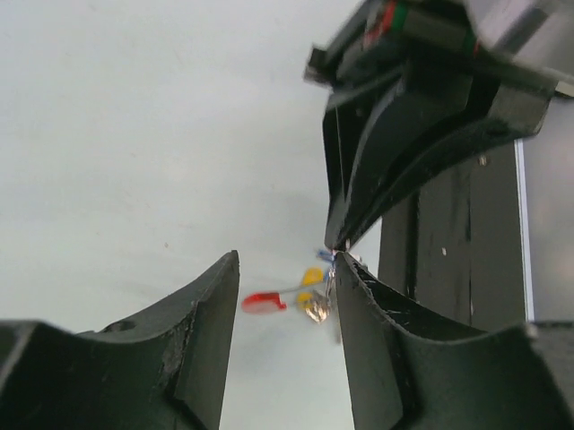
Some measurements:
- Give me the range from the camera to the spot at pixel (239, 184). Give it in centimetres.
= 43.7
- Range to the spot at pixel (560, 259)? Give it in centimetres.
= 39.6
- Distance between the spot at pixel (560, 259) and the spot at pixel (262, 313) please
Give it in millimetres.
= 345
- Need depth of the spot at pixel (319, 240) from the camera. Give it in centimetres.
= 41.2
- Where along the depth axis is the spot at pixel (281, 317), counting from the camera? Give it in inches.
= 15.1
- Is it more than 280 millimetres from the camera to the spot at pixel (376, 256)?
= yes
